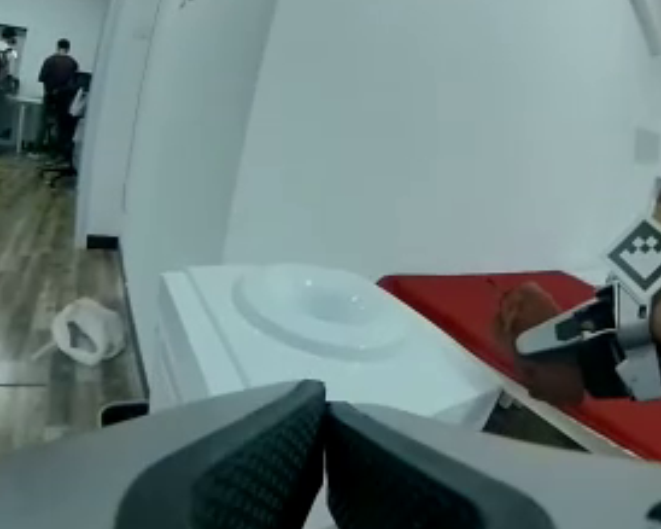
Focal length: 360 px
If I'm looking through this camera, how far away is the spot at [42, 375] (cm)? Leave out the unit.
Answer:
111.3
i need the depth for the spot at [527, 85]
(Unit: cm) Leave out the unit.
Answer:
90.1
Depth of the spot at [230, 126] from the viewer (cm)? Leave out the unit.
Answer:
58.5
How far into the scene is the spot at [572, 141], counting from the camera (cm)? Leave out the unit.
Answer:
119.4
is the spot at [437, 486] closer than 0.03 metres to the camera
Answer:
Nope.
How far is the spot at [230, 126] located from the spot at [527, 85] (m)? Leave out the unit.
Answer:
0.850
